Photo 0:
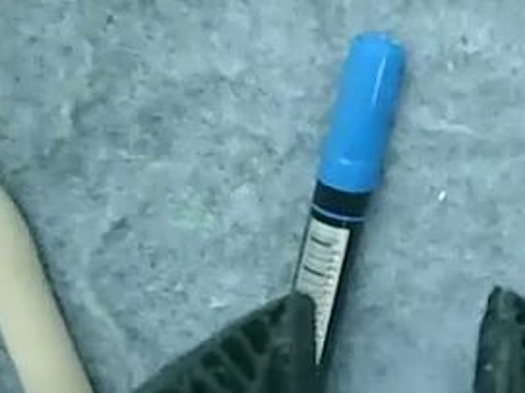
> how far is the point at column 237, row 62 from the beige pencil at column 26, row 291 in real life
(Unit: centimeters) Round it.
A straight line from the beige pencil at column 26, row 291 to the point at column 237, row 62 would be 6 cm long.
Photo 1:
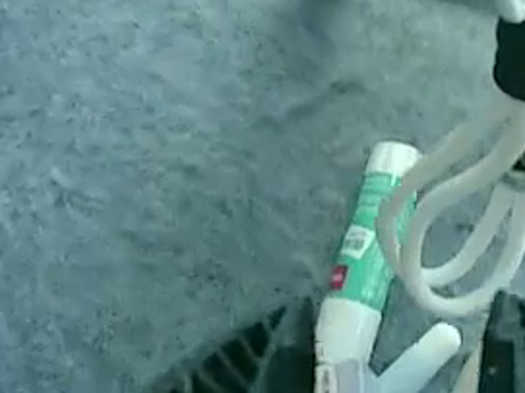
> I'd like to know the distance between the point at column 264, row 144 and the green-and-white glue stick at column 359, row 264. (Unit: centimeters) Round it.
The distance separating the point at column 264, row 144 and the green-and-white glue stick at column 359, row 264 is roughly 7 cm.
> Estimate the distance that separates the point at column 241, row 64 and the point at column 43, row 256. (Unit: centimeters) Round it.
Between the point at column 241, row 64 and the point at column 43, row 256, the distance is 10 cm.
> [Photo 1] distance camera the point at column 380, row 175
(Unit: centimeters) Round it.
The point at column 380, row 175 has a depth from the camera of 30 cm.
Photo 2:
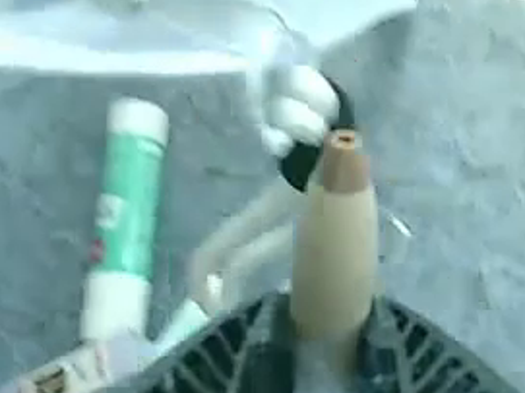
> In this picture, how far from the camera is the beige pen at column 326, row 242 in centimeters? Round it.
The beige pen at column 326, row 242 lies at roughly 12 cm from the camera.
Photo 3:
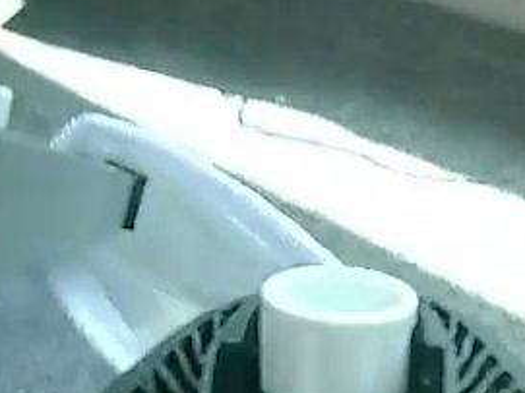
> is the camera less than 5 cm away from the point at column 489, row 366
No
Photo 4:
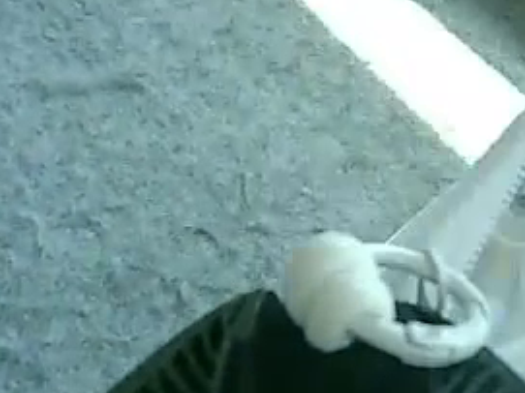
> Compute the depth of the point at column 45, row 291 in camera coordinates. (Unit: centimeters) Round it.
As far as I can tell, the point at column 45, row 291 is 29 cm from the camera.
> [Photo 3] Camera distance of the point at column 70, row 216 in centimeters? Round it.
The range from the camera to the point at column 70, row 216 is 17 cm.
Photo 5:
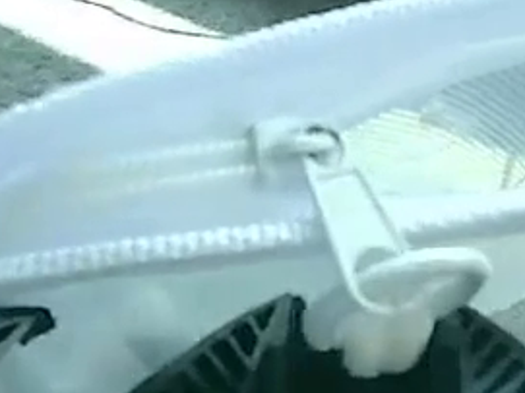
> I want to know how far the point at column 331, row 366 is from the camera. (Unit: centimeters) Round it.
From the viewpoint of this photo, the point at column 331, row 366 is 12 cm away.
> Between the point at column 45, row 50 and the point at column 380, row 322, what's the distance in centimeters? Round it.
As the crow flies, the point at column 45, row 50 to the point at column 380, row 322 is 34 cm.
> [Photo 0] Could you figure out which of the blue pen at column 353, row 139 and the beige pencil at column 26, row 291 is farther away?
Of the two, the blue pen at column 353, row 139 and the beige pencil at column 26, row 291, the farther is the beige pencil.
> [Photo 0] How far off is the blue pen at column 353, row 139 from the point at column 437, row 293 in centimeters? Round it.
Measured point to point, the point at column 437, row 293 and the blue pen at column 353, row 139 are 3 cm apart.
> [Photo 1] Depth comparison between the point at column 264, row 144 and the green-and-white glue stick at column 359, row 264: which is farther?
Of the point at column 264, row 144 and the green-and-white glue stick at column 359, row 264, the more remote from the camera is the point at column 264, row 144.
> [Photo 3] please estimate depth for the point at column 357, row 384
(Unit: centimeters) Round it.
The distance from the camera to the point at column 357, row 384 is 11 cm.
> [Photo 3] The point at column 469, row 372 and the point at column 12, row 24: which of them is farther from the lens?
From the camera's viewpoint, the farther of the point at column 469, row 372 and the point at column 12, row 24 is the point at column 12, row 24.
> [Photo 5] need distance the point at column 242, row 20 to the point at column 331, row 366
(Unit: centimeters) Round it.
A string stretched from the point at column 242, row 20 to the point at column 331, row 366 would measure 35 cm.
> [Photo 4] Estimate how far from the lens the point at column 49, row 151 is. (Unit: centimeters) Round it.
The point at column 49, row 151 has a depth from the camera of 32 cm.
